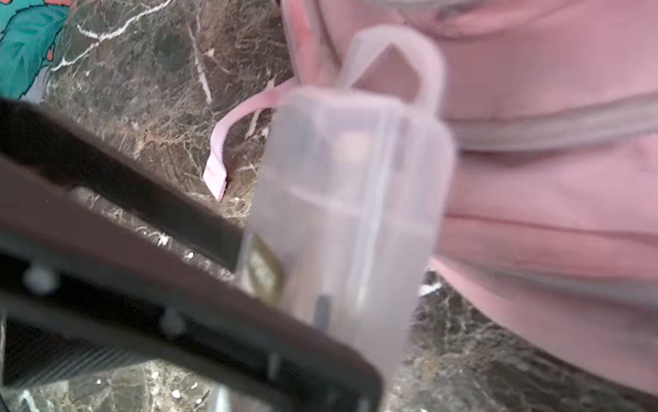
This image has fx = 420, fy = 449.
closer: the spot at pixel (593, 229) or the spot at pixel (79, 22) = the spot at pixel (593, 229)
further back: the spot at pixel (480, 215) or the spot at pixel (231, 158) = the spot at pixel (231, 158)
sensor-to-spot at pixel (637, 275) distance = 107 mm
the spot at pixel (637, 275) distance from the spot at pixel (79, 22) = 590 mm
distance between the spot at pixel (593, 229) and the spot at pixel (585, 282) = 12 mm
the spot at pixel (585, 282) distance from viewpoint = 112 mm
